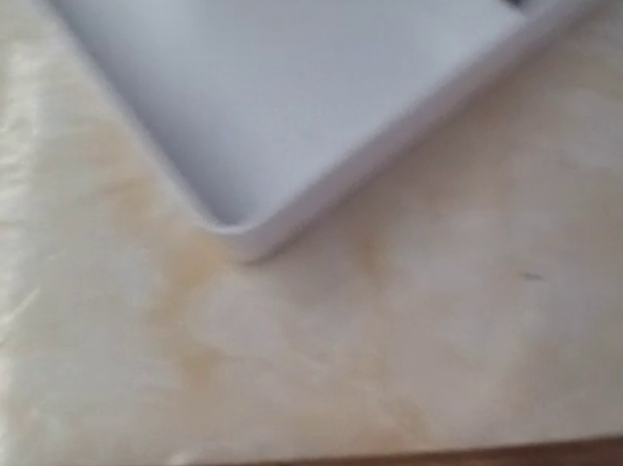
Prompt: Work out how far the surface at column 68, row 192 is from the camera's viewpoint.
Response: The z-distance from the camera to the surface at column 68, row 192 is 237mm.

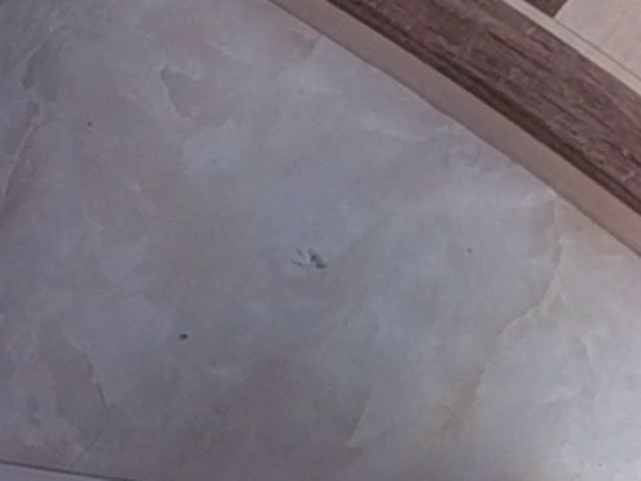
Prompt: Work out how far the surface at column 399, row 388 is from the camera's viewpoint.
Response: The z-distance from the camera to the surface at column 399, row 388 is 152mm.

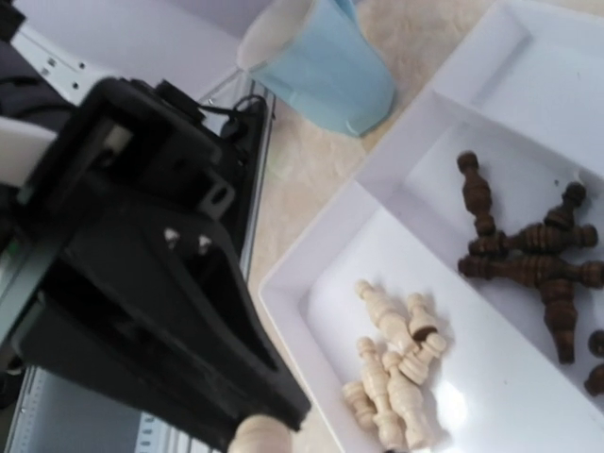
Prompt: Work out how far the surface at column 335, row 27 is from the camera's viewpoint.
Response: The z-distance from the camera to the surface at column 335, row 27 is 316mm.

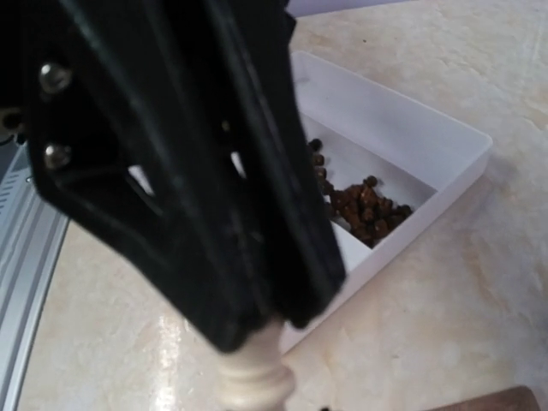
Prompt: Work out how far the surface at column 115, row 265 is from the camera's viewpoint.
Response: The z-distance from the camera to the surface at column 115, row 265 is 390mm.

